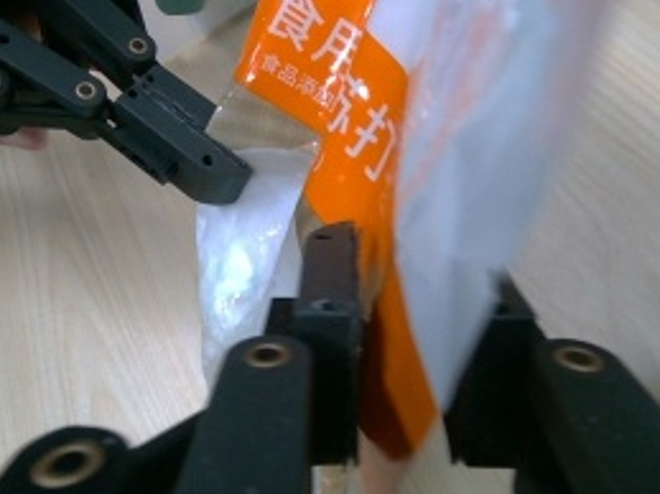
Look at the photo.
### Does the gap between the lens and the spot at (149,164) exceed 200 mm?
no

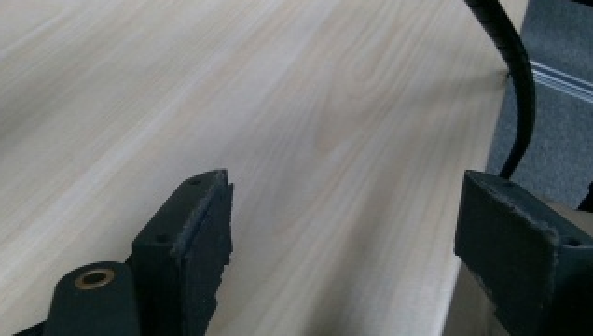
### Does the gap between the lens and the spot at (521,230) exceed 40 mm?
yes

